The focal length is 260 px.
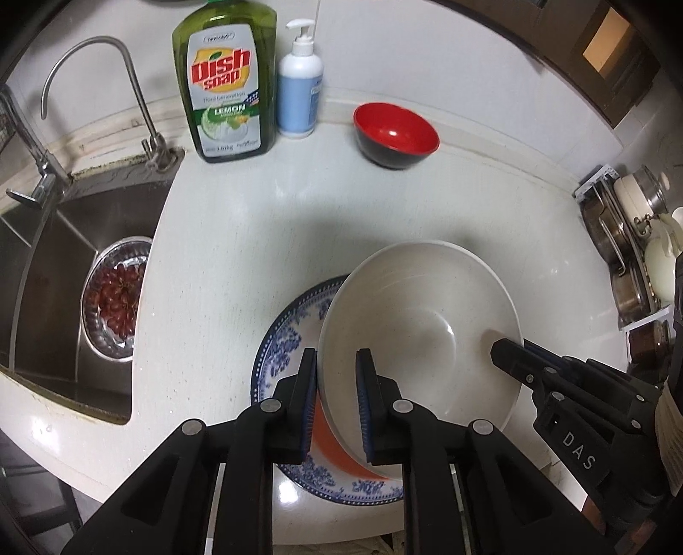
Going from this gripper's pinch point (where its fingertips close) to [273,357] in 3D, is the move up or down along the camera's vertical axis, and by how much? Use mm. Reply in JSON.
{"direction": "down", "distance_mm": 21}

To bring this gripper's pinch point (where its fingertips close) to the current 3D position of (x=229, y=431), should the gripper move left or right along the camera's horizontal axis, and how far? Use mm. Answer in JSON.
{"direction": "left", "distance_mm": 35}

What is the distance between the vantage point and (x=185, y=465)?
4.9cm

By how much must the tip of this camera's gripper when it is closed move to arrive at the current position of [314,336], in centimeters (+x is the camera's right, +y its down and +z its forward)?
(-2.0, 0.5, 9.7)

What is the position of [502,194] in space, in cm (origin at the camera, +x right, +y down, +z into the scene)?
(29.4, -17.1, 38.0)

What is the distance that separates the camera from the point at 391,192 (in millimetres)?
326

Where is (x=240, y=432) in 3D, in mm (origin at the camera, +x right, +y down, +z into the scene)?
(-28, 41, 64)

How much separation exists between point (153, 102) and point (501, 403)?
0.569m

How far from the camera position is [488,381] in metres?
0.148

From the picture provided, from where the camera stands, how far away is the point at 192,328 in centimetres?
22.7

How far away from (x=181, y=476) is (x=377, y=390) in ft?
0.226

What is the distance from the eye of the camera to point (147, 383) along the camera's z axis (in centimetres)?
19.9

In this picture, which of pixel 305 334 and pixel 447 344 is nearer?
pixel 447 344

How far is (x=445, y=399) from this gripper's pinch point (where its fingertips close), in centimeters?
8.8

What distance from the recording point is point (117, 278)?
33.8cm

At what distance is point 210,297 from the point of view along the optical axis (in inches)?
9.47

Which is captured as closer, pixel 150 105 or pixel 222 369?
pixel 222 369

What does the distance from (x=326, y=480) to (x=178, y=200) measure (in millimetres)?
347

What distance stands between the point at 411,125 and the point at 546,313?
0.347m

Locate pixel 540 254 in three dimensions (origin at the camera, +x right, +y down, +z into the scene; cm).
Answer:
(34.5, -6.1, 34.7)

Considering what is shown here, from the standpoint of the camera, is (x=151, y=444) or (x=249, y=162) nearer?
(x=151, y=444)

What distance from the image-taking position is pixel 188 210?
270mm

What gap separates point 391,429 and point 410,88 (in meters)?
0.439

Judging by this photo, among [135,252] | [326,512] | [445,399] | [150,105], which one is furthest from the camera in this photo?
[135,252]

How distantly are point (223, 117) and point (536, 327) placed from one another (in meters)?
0.487

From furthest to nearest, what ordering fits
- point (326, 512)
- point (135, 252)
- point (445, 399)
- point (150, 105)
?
point (135, 252) → point (150, 105) → point (326, 512) → point (445, 399)

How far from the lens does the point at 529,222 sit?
0.370m
